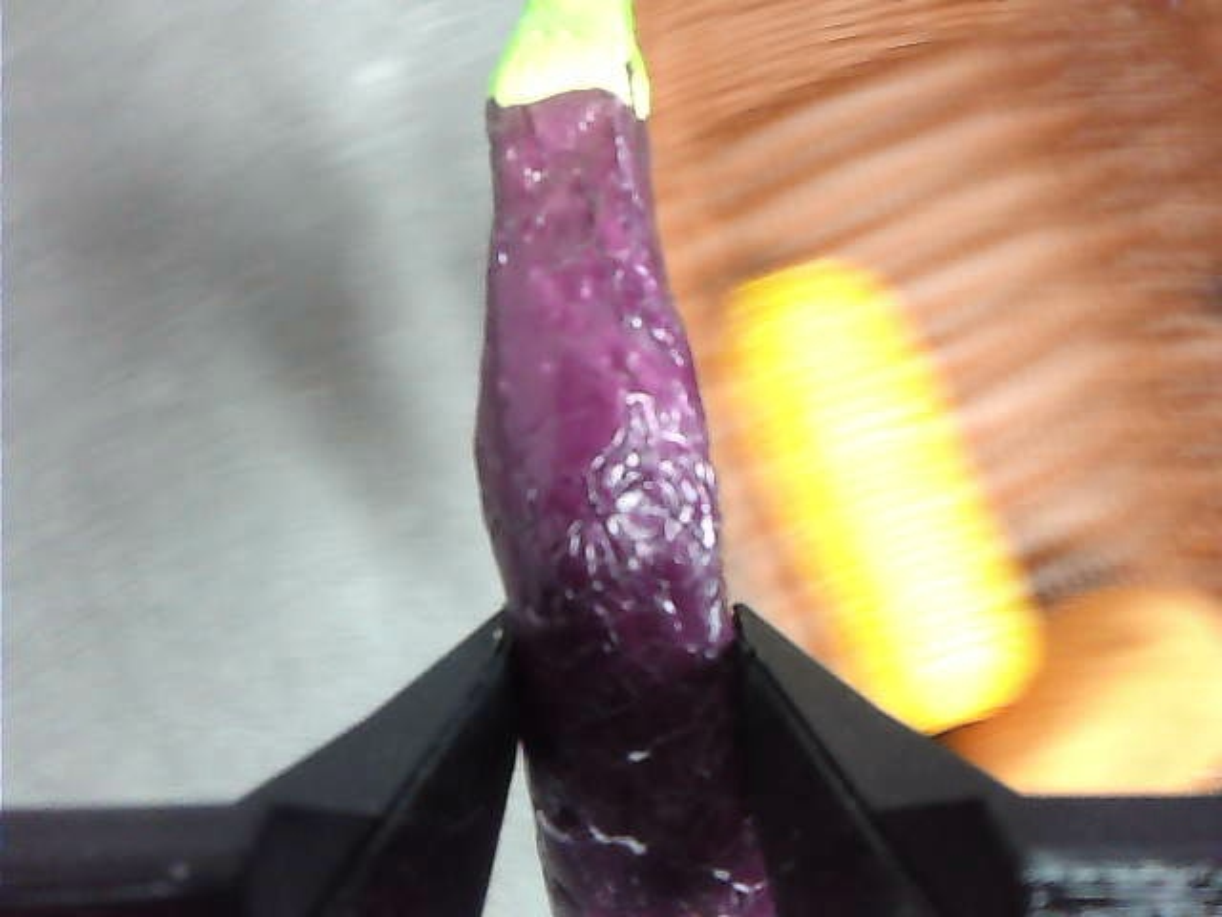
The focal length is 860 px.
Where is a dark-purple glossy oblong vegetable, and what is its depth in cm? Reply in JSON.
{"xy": [602, 423], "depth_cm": 10.4}
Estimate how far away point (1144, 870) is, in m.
0.05
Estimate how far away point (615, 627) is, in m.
0.11
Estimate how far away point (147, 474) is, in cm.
32.4
